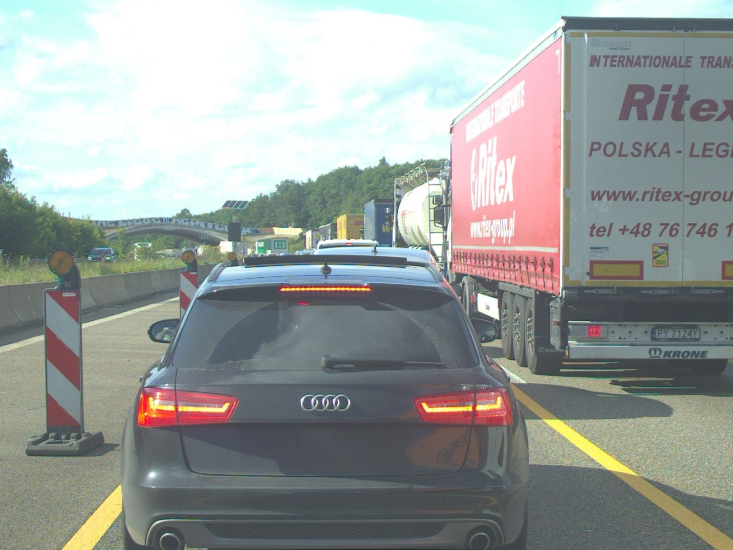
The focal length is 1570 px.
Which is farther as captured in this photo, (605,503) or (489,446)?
(605,503)

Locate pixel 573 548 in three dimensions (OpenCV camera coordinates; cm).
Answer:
(106, 140, 808)

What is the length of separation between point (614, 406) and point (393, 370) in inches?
355

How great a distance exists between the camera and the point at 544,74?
18818mm

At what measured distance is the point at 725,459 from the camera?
11624 millimetres

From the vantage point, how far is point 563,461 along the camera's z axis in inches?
454

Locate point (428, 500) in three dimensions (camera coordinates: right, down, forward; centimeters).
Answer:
(25, 91, 640)

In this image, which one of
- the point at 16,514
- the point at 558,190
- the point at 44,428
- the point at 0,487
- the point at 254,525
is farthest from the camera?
the point at 558,190

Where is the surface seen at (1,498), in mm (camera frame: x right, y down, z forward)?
(-2234, 1360, 9597)

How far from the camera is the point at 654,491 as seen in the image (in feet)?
32.8

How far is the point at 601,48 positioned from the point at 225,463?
1069cm

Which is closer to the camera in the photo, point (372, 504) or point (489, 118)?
point (372, 504)

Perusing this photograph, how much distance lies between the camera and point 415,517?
634cm

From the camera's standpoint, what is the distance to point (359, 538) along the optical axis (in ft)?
20.9

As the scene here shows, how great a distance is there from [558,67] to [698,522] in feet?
31.6

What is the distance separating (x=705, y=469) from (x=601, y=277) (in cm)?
531

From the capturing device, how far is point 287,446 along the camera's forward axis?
6.44 metres

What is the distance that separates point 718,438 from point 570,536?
15.9ft

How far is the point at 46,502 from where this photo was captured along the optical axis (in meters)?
9.39

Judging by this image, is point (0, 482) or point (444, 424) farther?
point (0, 482)

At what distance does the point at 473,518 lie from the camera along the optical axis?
6.46 meters

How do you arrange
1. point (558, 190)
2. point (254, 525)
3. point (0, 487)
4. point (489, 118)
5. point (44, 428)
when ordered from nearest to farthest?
point (254, 525) < point (0, 487) < point (44, 428) < point (558, 190) < point (489, 118)

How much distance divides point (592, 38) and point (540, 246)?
346 cm
